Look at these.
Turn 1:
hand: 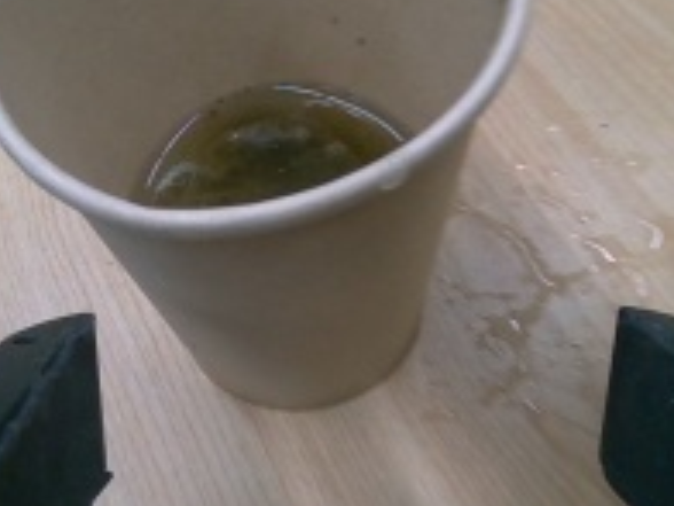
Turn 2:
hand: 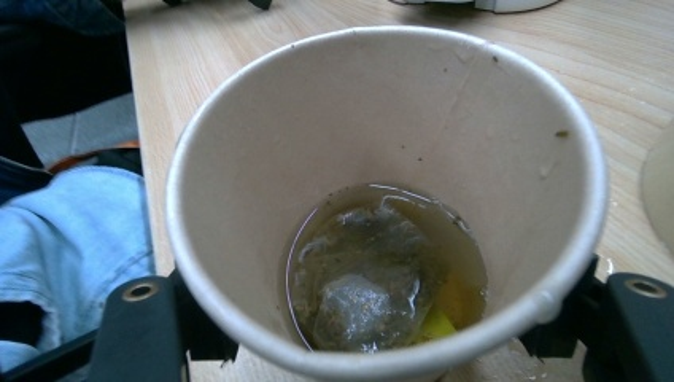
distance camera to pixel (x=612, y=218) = 13.2 cm
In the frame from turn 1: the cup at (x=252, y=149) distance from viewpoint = 14.7 cm
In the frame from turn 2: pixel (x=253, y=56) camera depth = 27.2 cm
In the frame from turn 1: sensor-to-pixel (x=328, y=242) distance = 8.8 cm
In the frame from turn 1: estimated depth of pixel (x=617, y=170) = 18.3 cm
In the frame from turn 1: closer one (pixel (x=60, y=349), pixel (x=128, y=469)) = pixel (x=60, y=349)
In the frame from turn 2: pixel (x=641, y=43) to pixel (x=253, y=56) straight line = 25.5 cm
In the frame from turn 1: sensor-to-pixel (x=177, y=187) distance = 14.4 cm
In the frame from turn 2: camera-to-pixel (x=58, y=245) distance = 22.4 cm
